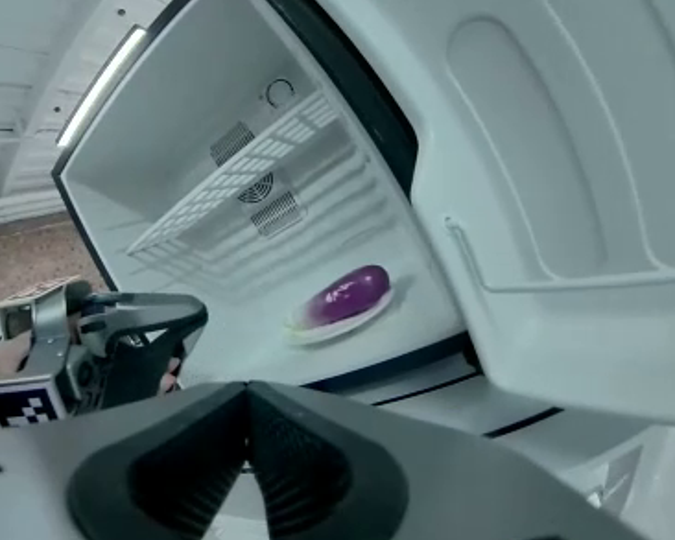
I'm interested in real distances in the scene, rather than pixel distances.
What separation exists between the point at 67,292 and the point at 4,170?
9.572ft

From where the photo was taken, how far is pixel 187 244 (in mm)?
475

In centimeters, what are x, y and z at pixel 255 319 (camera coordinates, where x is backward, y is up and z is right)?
(-53.4, -10.1, -15.9)

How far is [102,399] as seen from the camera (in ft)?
0.54

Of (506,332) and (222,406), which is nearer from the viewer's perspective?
(222,406)

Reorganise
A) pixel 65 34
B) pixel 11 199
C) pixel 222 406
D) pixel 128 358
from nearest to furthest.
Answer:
1. pixel 222 406
2. pixel 128 358
3. pixel 65 34
4. pixel 11 199

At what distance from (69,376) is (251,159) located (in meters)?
0.29

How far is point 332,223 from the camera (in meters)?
0.46

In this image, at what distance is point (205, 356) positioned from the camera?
1.341 feet

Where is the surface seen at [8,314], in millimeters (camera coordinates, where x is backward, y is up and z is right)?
(-134, -47, -279)

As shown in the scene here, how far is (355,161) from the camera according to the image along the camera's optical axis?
16.55 inches

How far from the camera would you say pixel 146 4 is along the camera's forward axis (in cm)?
114.8

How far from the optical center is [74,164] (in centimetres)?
26.5

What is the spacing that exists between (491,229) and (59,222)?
3.68 meters

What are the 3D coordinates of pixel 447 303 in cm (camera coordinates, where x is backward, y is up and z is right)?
(-29.7, -3.5, 11.5)

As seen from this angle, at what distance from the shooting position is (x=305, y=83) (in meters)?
0.38

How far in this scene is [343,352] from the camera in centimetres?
32.4

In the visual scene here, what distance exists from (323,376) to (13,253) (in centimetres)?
322.0

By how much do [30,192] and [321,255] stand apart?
10.090 ft

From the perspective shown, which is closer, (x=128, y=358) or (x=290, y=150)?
(x=128, y=358)

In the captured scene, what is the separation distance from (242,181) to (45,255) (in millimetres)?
3118

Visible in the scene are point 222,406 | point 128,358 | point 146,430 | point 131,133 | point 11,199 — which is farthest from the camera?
point 11,199

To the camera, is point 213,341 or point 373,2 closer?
point 373,2
